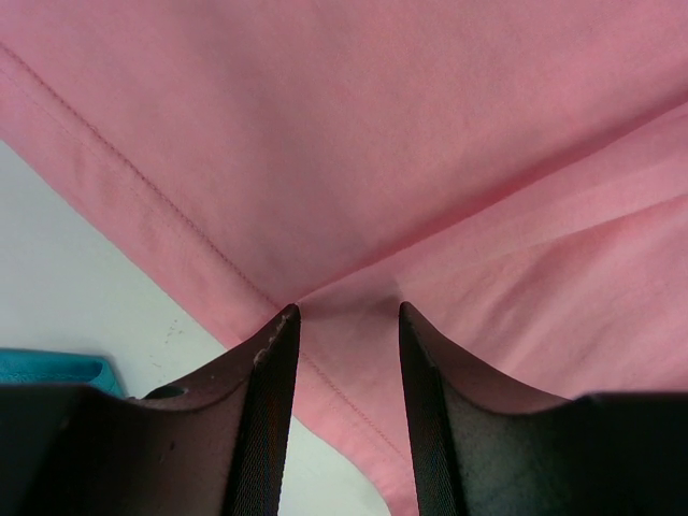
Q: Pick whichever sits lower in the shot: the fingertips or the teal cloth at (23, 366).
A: The teal cloth at (23, 366) is lower in the shot.
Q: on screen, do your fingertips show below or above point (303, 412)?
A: In the image, the fingertips are above point (303, 412).
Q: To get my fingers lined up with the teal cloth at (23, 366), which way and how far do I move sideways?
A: About 5.4 inches left, I think.
